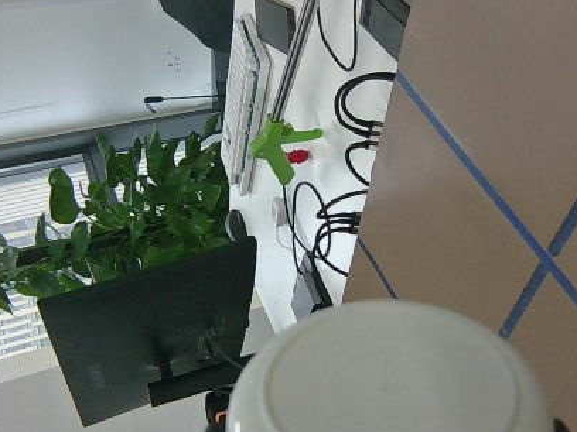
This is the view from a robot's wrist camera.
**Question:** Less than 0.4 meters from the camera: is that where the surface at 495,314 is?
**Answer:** No

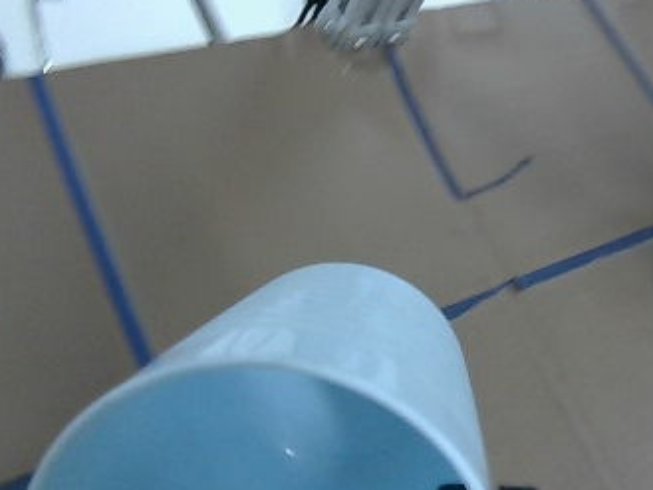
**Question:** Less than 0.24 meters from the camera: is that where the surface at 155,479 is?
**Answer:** Yes

